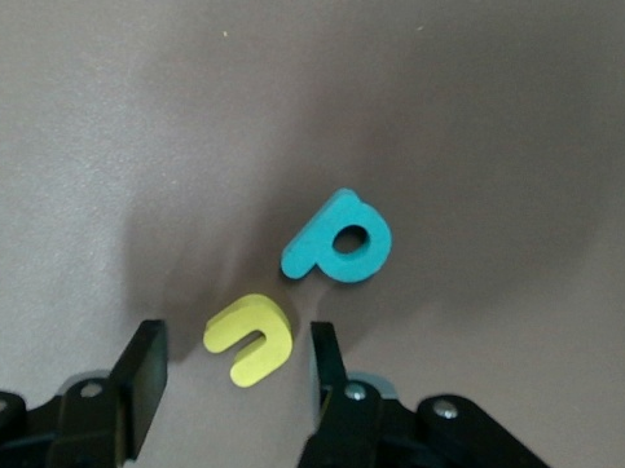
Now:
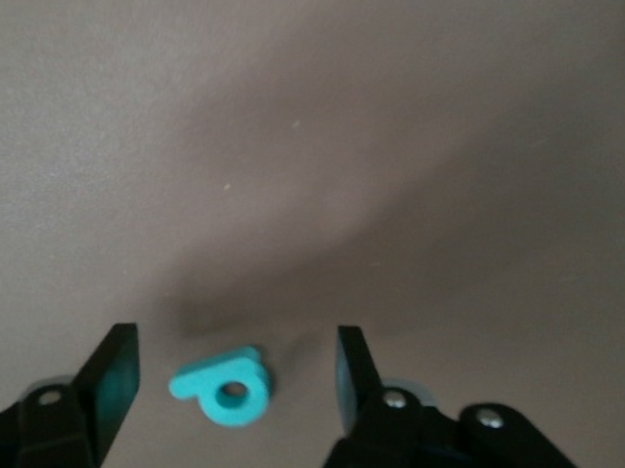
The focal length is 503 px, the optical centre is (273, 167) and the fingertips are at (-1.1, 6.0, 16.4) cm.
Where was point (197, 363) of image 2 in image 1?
[301, 230]
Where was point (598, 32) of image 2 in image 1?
out of view
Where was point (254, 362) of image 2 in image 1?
[356, 198]
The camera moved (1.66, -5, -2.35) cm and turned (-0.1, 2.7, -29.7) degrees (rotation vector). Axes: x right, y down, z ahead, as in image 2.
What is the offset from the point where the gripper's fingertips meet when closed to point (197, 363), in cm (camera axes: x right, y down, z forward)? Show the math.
In image 1: (301, 230)
Lens distortion: small
Corrected for the turn = (301, 230) rotated by (0.1, -2.7, 29.7) degrees = (244, 229)
Parallax in y = 229 - 363 = -134 px
Pixels from centre = 229 - 167 = 62 px
Depth = (focal length * move down - pixels from centre * move ahead) / parallax = (503 * (-5) - 62 * (-2.35)) / (-134) = (-2515 - (-145.7)) / (-134) = -2369.3 / (-134) = 17.7 cm
Right of the camera = (x - centre x) * depth / focal length = (197 - 273) * 17.7 / 503 = -2.7 cm
Down from the camera = (y - centre y) * depth / focal length = (363 - 167) * 17.7 / 503 = 6.9 cm
Offset = (right, down, depth) - fingertips = (-2.7, 6.9, 17.7) - (-1.1, 6.0, 16.4) = (-1.6, 0.9, 1.3) cm
If I closed now, would that point be between the fingertips? maybe
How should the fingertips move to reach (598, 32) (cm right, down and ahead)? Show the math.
In image 1: out of view, so can't triangulate
Depth ~ 16.1 cm
Right of the camera = (x - centre x) * depth / focal length = (598 - 273) * 16.1 / 503 = 10.4 cm
Down from the camera = (y - centre y) * depth / focal length = (32 - 167) * 16.1 / 503 = -4.3 cm
Offset = (right, down, depth) - fingertips = (10.4, -4.3, 16.1) - (-1.1, 6.0, 16.4) = (11.5, -10.3, -0.3) cm
If I closed now, would that point be between the fingertips? no
